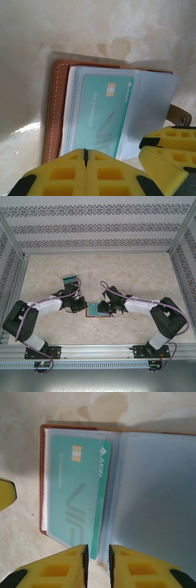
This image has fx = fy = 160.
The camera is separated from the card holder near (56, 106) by 105mm.
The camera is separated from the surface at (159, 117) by 194mm.
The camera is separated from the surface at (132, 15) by 130mm.
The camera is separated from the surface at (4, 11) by 73mm.
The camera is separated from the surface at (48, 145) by 110mm.
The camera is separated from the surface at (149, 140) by 157mm.
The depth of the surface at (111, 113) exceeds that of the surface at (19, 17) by 58mm.
